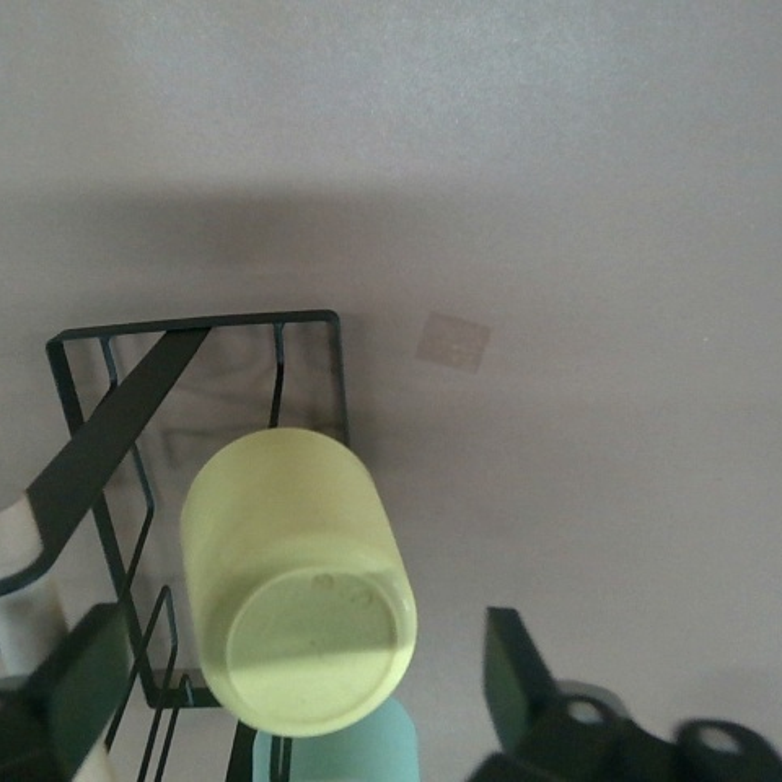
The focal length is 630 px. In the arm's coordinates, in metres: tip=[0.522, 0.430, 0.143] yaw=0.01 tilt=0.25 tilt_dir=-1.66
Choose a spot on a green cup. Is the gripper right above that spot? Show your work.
Green cup: at (338, 755)
Going straight down, the gripper lands at: (312, 623)
Gap right in the image ≈ 0.003 m
Gap up in the image ≈ -0.107 m
Image right, in the arm's axes = (cos(yaw), sin(yaw)) = (cos(0.01), sin(0.01)) = (1.000, 0.010)
Image up, in the arm's axes = (-sin(yaw), cos(yaw)) = (-0.010, 1.000)
Move = gap right × image right + gap up × image up = 0.003 × (1.000, 0.010) + (-0.107) × (-0.010, 1.000) = (0.004, -0.107) m
Goal = tip + move = (0.522, 0.430) + (0.004, -0.107) = (0.526, 0.323) m
Length of the move = √(0.004² + (-0.107)²) = 0.107 m
Lined up (within 0.02 m)? 0.107 ≥ 0.02, so no
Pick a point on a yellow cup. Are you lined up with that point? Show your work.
Yellow cup: at (294, 587)
Going straight down, the gripper lands at: (312, 623)
Gap right in the image ≈ -0.004 m
Gap up in the image ≈ 0.012 m
Image right, in the arm's axes = (cos(yaw), sin(yaw)) = (cos(0.01), sin(0.01)) = (1.000, 0.010)
Image up, in the arm's axes = (-sin(yaw), cos(yaw)) = (-0.010, 1.000)
Move = gap right × image right + gap up × image up = -0.004 × (1.000, 0.010) + 0.012 × (-0.010, 1.000) = (-0.004, 0.012) m
Goal = tip + move = (0.522, 0.430) + (-0.004, 0.012) = (0.518, 0.442) m
Length of the move = √((-0.004)² + 0.012²) = 0.013 m
Lined up (within 0.02 m)? 0.013 < 0.02, so yes
